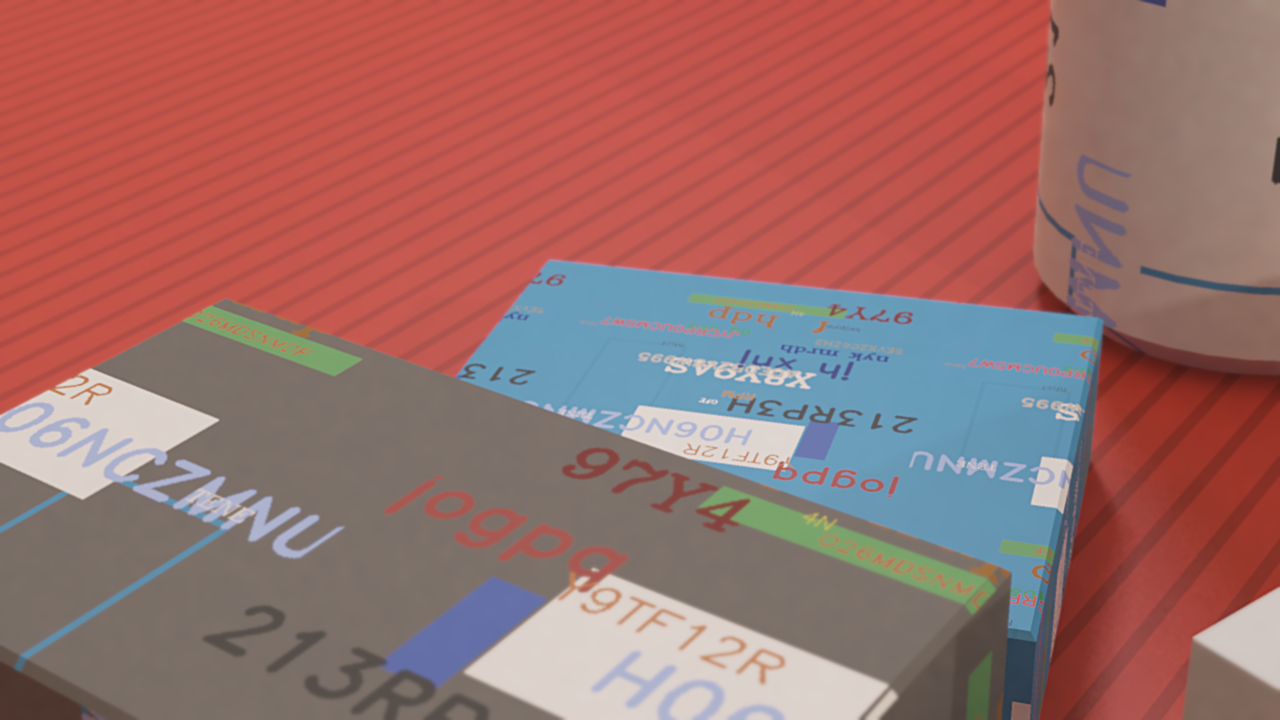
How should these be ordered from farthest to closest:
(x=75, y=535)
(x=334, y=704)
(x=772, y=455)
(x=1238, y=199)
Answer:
(x=1238, y=199) > (x=772, y=455) > (x=75, y=535) > (x=334, y=704)

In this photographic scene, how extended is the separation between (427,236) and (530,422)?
0.195m

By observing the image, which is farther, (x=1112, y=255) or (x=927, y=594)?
(x=1112, y=255)

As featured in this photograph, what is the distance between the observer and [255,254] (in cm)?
36.8

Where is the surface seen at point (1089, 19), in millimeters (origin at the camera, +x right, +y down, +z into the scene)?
(72, -54, 300)

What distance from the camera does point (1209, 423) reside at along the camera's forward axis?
0.300m

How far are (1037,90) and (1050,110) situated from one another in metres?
0.113

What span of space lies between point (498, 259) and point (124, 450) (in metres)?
0.185

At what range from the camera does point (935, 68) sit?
44.5 centimetres

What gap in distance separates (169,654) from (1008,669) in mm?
103

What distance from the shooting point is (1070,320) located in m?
0.279

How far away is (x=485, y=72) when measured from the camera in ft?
1.489

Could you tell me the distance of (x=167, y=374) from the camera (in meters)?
0.194

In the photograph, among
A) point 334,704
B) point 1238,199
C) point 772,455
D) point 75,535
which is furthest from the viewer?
point 1238,199

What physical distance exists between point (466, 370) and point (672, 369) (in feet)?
0.098

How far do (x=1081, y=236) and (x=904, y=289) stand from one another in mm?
40

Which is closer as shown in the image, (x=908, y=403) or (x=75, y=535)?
(x=75, y=535)

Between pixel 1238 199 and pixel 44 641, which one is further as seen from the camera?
pixel 1238 199

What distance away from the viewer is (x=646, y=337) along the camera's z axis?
279 mm

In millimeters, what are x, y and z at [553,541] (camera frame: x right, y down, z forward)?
(-8, 16, 165)

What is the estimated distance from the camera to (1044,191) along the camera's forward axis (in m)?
0.328

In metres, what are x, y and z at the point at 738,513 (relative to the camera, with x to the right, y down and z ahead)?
(0.009, 0.014, 0.168)

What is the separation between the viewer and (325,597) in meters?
0.159
